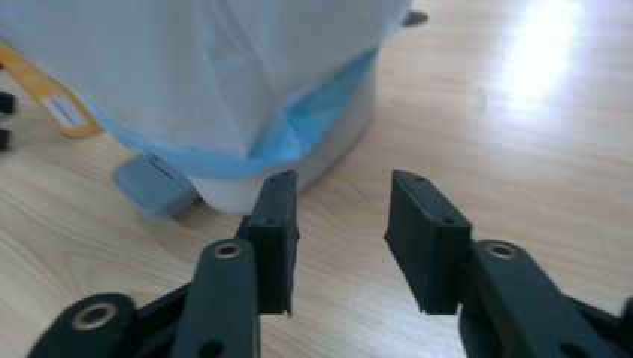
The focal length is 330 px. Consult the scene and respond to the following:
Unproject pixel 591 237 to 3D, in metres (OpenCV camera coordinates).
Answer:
(0.152, 0.033, 0.177)

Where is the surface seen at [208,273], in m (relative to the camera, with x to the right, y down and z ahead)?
(-0.021, 0.018, 0.063)

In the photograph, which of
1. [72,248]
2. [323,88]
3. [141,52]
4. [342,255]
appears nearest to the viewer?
[141,52]

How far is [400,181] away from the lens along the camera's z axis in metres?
0.10

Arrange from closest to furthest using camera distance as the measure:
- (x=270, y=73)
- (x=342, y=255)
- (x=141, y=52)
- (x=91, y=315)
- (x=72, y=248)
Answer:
1. (x=91, y=315)
2. (x=141, y=52)
3. (x=270, y=73)
4. (x=342, y=255)
5. (x=72, y=248)

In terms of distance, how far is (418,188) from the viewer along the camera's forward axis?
0.295 ft

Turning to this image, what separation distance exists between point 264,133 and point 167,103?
0.151ft

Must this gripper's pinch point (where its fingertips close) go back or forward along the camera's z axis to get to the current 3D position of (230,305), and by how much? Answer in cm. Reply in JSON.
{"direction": "back", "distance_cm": 5.7}

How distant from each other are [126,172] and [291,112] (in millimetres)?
142

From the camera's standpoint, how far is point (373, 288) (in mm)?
176

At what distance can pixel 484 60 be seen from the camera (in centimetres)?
31.3

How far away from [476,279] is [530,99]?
0.849ft

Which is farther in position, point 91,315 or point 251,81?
point 251,81

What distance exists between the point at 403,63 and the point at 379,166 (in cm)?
15.0

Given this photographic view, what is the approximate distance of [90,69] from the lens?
12.6cm

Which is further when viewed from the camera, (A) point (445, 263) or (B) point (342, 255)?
(B) point (342, 255)

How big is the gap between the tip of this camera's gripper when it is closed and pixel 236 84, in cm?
6.5

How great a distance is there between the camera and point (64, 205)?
260mm

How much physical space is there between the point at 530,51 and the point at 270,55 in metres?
0.30

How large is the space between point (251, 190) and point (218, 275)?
0.14m

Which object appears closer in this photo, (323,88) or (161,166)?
(323,88)

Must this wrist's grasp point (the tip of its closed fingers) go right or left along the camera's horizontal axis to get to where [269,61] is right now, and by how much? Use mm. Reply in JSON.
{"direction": "left", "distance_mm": 28}

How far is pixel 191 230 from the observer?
0.22 meters

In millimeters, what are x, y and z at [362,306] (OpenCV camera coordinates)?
(24, 67, 170)

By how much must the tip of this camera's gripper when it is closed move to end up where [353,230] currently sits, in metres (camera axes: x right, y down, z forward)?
(0.014, 0.026, 0.091)

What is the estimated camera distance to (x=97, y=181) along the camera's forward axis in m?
0.28

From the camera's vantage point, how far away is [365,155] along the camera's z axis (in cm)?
24.7
